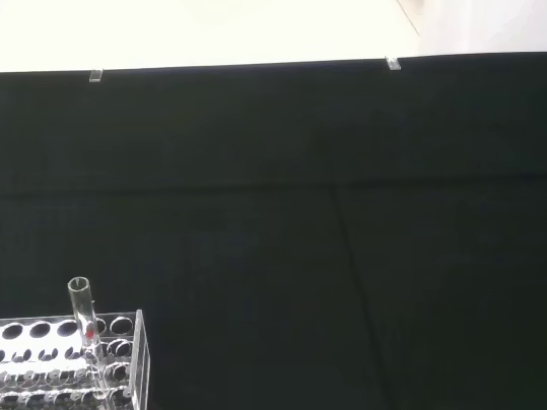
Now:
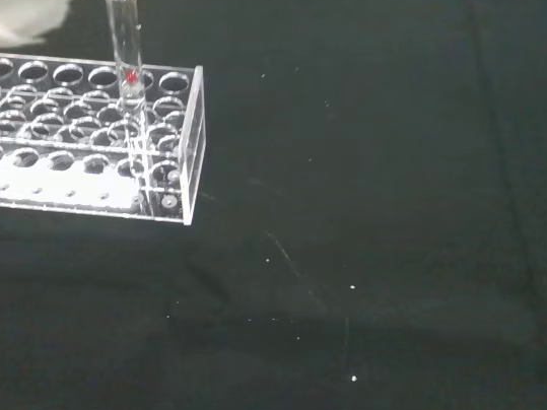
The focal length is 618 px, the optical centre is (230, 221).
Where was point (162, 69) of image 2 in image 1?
[111, 315]
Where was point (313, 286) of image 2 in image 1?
out of view
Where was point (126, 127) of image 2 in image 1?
[87, 368]
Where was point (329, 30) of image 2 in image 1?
[237, 247]
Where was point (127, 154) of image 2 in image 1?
[89, 386]
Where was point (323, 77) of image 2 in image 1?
[236, 288]
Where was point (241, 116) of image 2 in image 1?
[176, 330]
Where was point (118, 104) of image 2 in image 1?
[80, 349]
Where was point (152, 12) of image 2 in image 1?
[97, 248]
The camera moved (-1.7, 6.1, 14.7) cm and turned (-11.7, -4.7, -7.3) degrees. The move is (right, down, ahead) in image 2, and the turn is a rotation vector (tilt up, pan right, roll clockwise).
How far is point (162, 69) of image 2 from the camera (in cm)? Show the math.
Same point in image 1: (111, 315)
Lens distortion: small
With the camera's turn undone = (111, 315) rotated by (11.7, 4.7, 7.3) degrees = (161, 176)
Parallax in y = 176 - 69 = 107 px
Pixels from centre = 176 - 221 = -45 px
Depth = (focal length · move down - pixels from centre · move ahead) / parallax = (618 · 6.1 - (-45) · 14.7) / 107 = (3769.8 - (-661.5)) / 107 = 4431.3 / 107 = 41.4 cm
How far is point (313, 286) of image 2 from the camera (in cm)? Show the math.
Same point in image 1: out of view, so can't triangulate
Depth ≈ 39.8 cm
